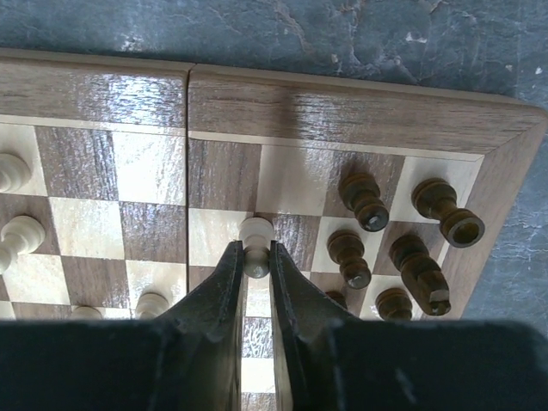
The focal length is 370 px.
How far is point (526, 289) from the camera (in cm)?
22.0
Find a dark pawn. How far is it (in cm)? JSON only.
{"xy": [359, 189], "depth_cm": 14.7}
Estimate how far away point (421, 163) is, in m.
0.153
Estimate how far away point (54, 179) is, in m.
0.152
